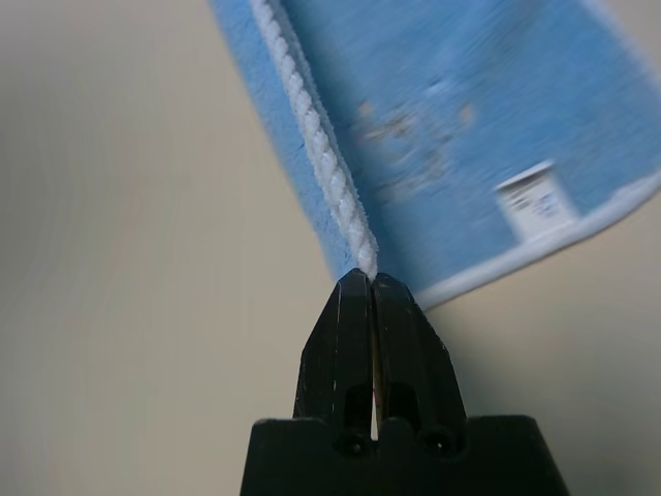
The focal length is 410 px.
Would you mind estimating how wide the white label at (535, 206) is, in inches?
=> 1.0 inches.
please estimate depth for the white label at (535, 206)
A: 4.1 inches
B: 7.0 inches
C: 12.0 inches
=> B
